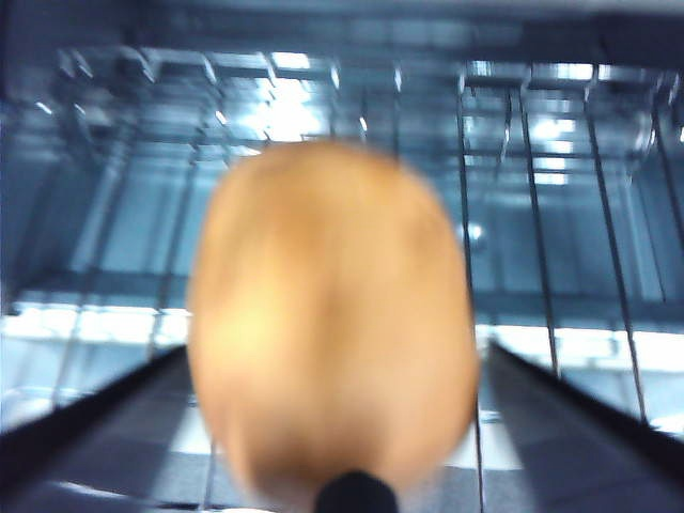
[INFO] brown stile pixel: Not in view.
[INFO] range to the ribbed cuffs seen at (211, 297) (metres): Can't see any ribbed cuffs.
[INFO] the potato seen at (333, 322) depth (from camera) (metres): 0.08
